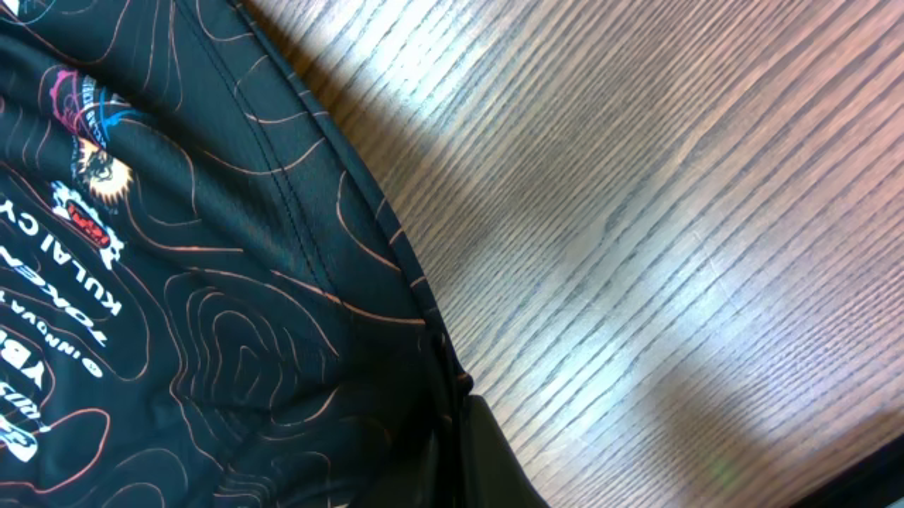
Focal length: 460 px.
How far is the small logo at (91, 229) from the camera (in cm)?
21.1
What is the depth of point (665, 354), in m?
0.242
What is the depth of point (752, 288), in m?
0.227
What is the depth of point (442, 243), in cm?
23.3
